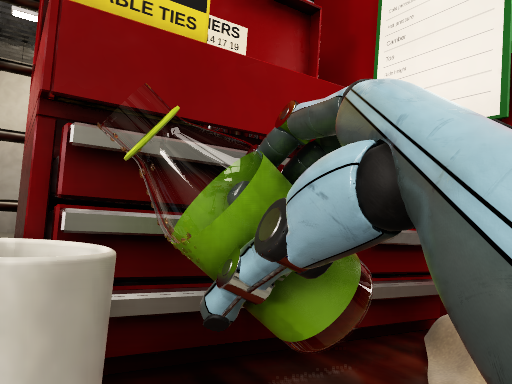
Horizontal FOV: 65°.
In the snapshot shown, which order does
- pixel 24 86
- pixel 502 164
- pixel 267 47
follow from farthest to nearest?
1. pixel 24 86
2. pixel 267 47
3. pixel 502 164

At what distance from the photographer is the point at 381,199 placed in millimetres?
103

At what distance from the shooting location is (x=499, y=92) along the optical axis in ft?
1.698

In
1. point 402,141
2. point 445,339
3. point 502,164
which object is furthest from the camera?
point 445,339

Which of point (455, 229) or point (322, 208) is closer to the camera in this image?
point (455, 229)

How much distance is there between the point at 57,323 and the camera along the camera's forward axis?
12.9 centimetres

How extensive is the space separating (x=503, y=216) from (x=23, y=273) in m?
0.126

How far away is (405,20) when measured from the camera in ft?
2.173

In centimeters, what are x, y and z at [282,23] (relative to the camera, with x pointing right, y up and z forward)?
(4.5, 28.6, 67.8)

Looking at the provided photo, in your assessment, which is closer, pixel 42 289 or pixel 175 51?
pixel 42 289

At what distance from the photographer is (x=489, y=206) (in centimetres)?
6.6

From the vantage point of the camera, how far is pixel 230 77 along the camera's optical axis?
306 millimetres

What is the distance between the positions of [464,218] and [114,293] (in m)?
0.224

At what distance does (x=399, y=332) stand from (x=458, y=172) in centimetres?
40.0

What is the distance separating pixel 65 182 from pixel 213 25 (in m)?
0.444

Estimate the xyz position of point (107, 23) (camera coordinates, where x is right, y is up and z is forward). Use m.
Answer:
(-0.096, 0.109, 0.259)

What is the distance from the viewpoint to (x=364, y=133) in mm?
120

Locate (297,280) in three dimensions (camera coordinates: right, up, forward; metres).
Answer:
(0.018, -0.039, 0.177)

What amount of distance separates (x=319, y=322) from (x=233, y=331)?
135 millimetres

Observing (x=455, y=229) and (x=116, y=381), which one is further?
(x=116, y=381)

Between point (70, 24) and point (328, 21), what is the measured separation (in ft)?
2.314

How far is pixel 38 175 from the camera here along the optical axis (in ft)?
0.821

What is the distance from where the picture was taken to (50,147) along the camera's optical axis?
254mm
